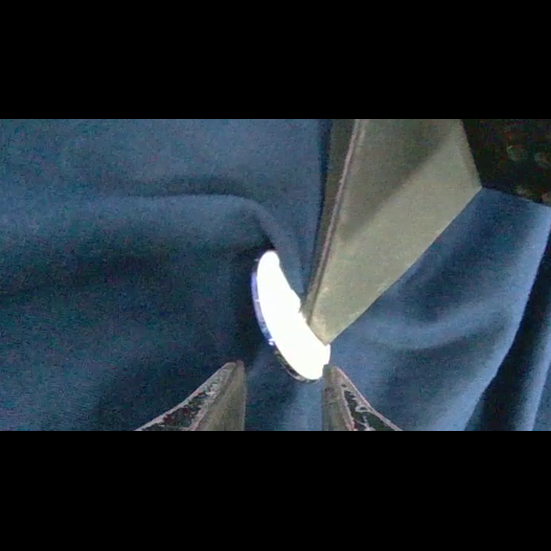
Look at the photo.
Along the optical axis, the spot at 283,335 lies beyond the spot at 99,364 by 2.0 cm.
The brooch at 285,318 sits 15.7 cm from the camera.
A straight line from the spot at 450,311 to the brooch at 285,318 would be 6.9 cm long.
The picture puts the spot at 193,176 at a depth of 14.9 cm.
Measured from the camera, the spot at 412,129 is 15.1 cm away.
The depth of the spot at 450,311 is 18.8 cm.
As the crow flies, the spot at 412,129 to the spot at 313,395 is 9.1 cm.
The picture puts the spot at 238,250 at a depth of 15.8 cm.
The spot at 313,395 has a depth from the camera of 17.5 cm.
